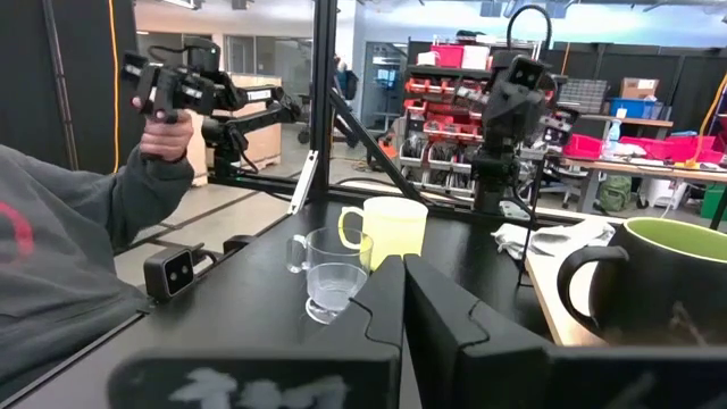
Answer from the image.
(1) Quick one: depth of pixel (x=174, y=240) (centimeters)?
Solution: 216.7cm
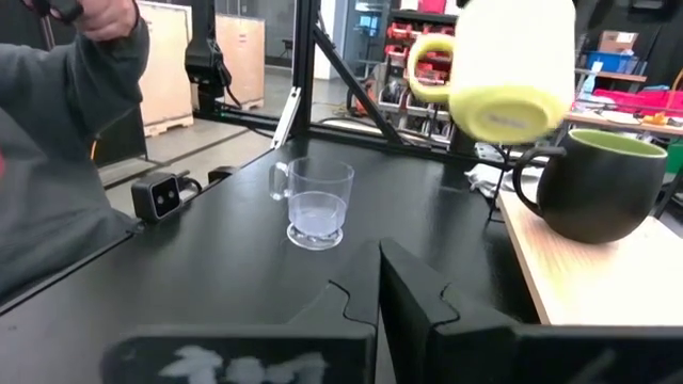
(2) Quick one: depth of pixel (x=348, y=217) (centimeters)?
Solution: 45.8cm
